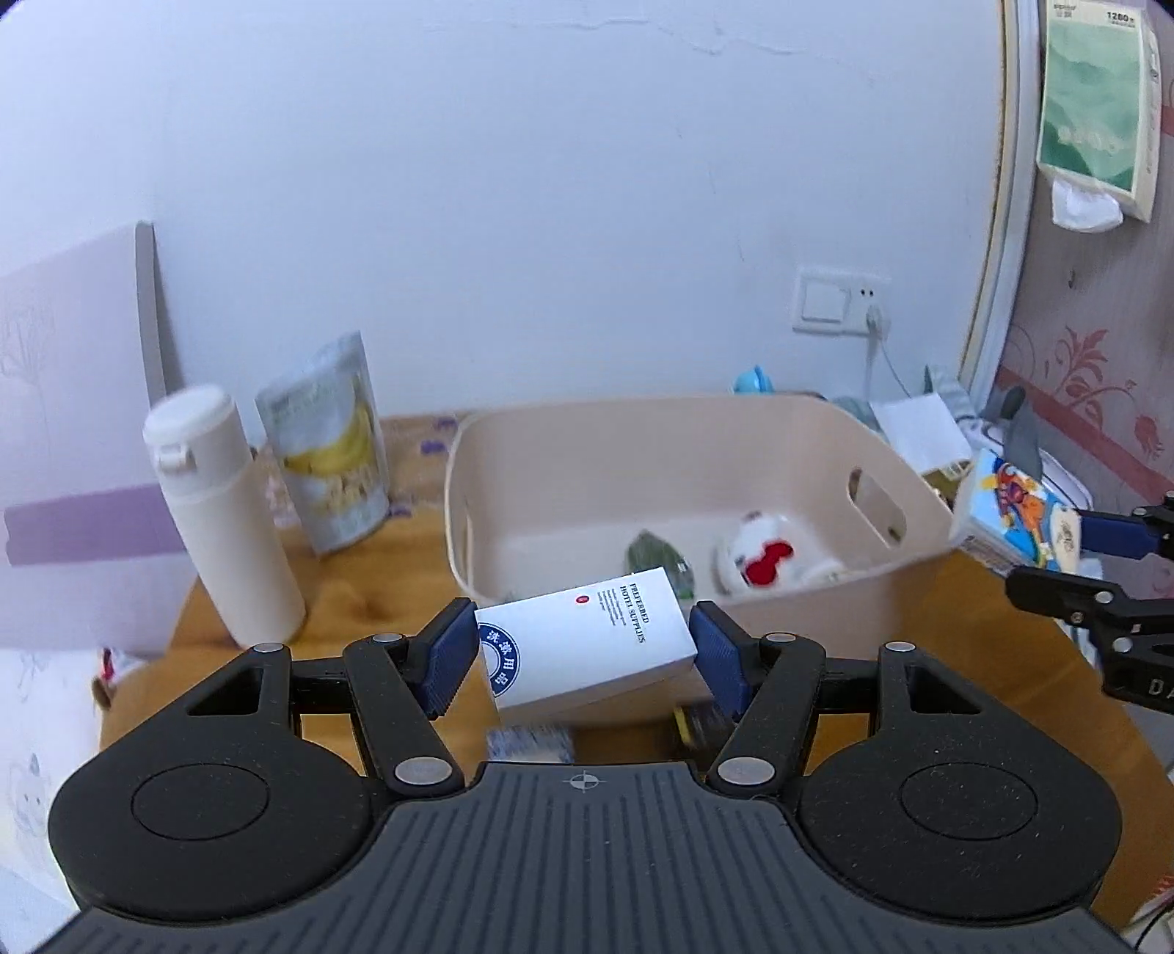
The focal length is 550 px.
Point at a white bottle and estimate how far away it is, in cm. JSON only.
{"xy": [193, 432], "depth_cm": 24.1}
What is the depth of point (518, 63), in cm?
44.1
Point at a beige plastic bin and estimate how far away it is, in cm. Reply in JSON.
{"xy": [548, 488], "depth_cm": 42.1}
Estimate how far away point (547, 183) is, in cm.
52.3
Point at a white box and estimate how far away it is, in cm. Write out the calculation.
Pixel: (556, 654)
Endpoints: (487, 672), (686, 626)
Apparent span = √((686 - 487)² + (672 - 626)²) = 204 px
Physical span ≈ 5.5 cm
Distance = focal length × physical span / apparent span = 550 × 5.5 / 204 = 14.8 cm
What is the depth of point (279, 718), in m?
0.07
